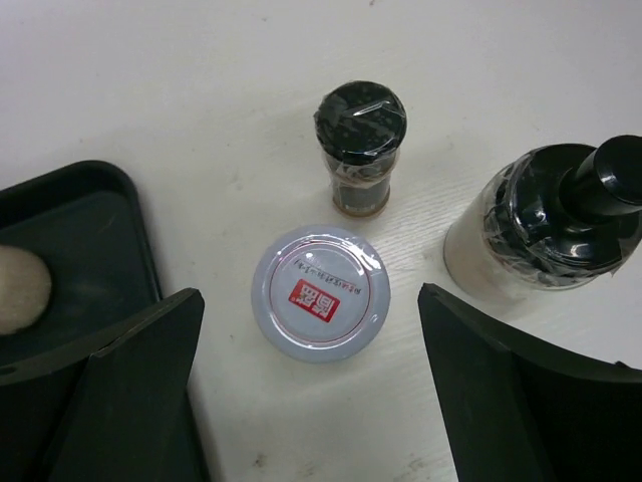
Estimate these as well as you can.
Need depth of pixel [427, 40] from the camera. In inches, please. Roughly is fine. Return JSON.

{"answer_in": 12}

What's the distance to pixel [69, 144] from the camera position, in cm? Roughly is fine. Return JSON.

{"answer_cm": 31}

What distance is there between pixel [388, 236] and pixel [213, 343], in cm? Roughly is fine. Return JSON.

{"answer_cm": 14}

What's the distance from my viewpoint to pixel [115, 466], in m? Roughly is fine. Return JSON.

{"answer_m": 0.09}

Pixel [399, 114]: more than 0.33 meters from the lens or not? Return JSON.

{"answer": false}

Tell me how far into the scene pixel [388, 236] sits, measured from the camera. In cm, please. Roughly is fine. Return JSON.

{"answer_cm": 27}

